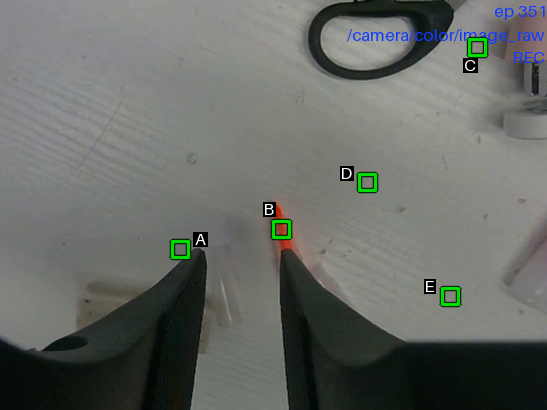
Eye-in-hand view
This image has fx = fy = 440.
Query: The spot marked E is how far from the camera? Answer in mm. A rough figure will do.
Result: 193
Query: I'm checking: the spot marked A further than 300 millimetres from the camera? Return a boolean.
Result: False
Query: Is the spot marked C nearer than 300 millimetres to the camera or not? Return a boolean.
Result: True
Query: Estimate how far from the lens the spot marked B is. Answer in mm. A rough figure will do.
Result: 176
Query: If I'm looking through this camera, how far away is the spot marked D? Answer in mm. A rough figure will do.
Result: 177
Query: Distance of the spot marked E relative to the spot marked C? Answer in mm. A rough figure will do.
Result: 102
